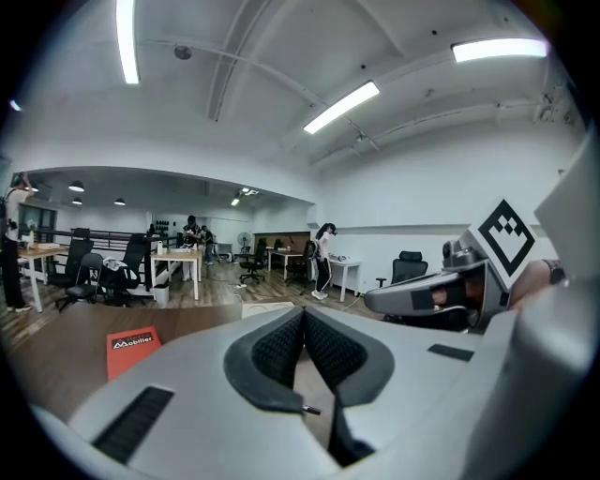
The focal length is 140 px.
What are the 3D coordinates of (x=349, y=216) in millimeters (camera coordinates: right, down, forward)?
(1009, -478, 2859)

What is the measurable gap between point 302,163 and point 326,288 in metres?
3.011

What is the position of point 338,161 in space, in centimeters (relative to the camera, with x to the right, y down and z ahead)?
(89.7, -183.5, 305.9)

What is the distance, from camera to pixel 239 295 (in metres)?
2.368

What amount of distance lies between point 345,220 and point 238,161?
2.433 m

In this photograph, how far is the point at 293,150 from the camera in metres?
2.979

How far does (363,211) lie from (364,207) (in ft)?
0.249

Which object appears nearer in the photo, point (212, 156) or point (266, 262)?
point (212, 156)

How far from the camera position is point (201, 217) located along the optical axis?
194.83 inches

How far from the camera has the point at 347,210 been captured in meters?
2.895

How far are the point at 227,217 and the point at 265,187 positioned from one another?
3.619 metres

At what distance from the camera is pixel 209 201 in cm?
512.5

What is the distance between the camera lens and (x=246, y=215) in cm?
574.9

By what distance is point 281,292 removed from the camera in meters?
2.735

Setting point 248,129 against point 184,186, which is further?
point 184,186

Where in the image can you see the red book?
[131,350]

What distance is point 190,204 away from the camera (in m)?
4.794
